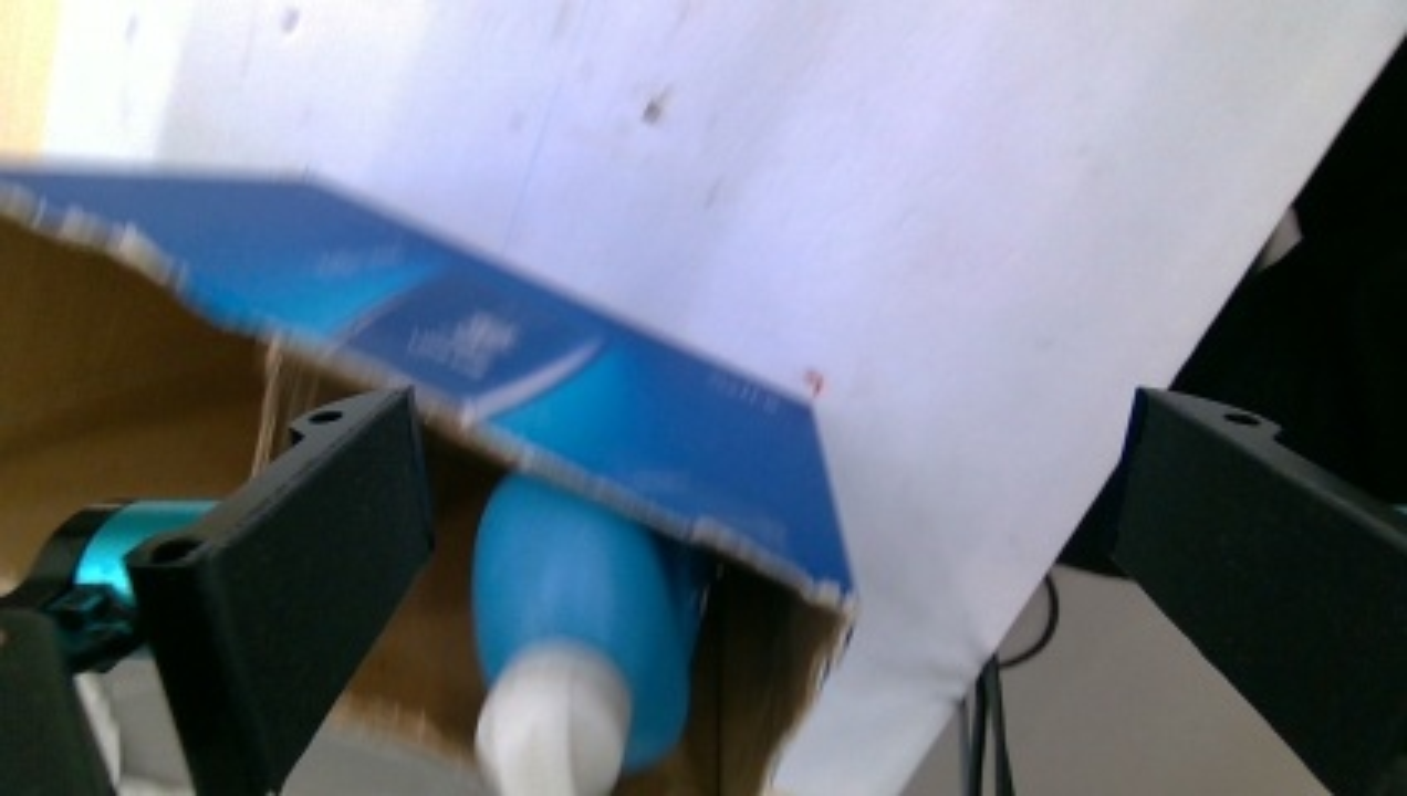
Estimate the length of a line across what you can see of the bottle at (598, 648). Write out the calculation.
Actual size ≈ 5.5 cm
Edges: (475, 628), (688, 664)
Size in the image = √((688 − 475)² + (664 − 628)²) = 216 px
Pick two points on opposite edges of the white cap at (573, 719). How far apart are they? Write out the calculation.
Actual size ≈ 3.2 cm
Edges: (479, 719), (628, 719)
Size in the image = 628 − 479 = 149 px
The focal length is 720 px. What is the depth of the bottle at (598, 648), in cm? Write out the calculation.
Distance = focal length × actual size ÷ size in the image = 720 × 5.5 ÷ 216 = 18.3 cm
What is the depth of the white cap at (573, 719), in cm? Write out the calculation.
Distance = focal length × actual size ÷ size in the image = 720 × 3.2 ÷ 149 = 15.5 cm
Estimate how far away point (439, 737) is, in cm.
20.7
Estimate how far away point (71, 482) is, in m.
0.23
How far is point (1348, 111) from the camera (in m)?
0.29
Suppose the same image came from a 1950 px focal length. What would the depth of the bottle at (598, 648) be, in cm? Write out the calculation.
Distance = focal length × actual size ÷ size in the image = 1950 × 5.5 ÷ 216 = 49.7 cm
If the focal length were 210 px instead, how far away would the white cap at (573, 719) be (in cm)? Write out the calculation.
Distance = focal length × actual size ÷ size in the image = 210 × 3.2 ÷ 149 = 4.5 cm
